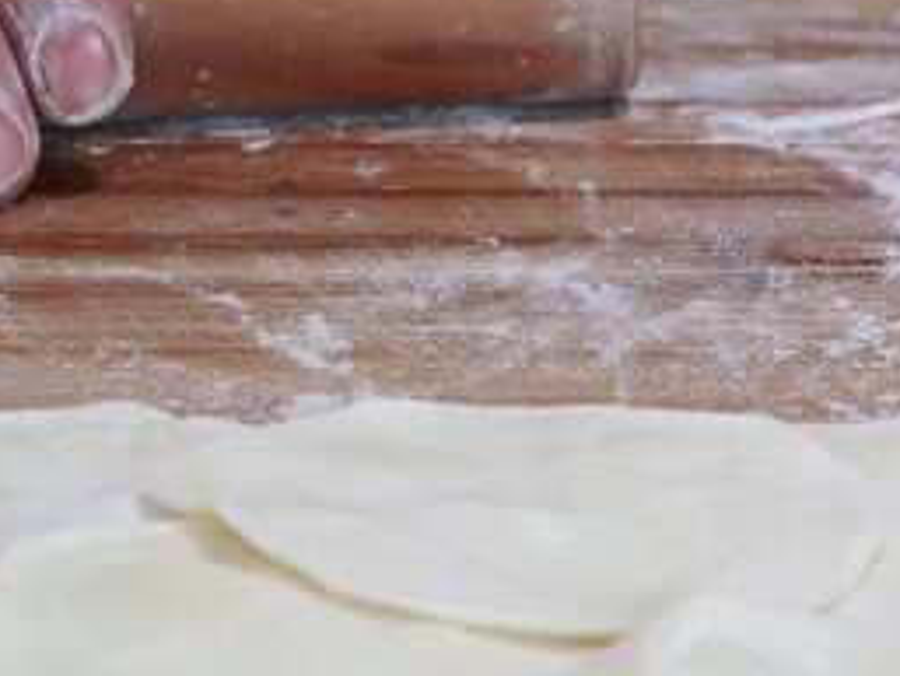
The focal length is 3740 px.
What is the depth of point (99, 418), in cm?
50.0
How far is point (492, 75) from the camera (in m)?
0.593
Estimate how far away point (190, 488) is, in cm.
47.1
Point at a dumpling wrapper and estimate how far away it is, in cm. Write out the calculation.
Position in the image: (537, 509)
Endpoints: (159, 495), (873, 537)
Size in the image = sqrt((873 - 159)**2 + (537 - 495)**2) = 715 px
Actual size ~ 9.0 cm
Depth = focal length * actual size / size in the image = 3740 * 9.0 / 715 = 47.1 cm
